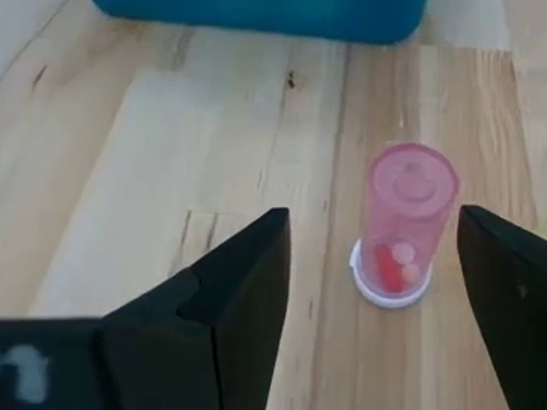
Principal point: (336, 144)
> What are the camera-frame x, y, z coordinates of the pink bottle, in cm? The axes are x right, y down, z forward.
(2.0, 0.9, 12.3)
